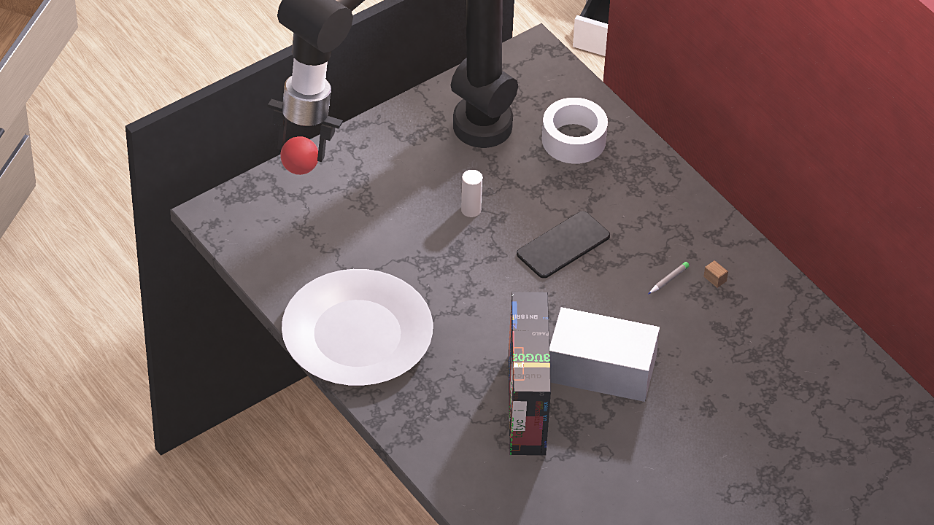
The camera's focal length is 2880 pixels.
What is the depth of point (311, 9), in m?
4.293
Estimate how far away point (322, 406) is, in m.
5.498
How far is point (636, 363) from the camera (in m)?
4.492
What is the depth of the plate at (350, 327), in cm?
460.8
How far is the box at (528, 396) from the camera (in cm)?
445.3
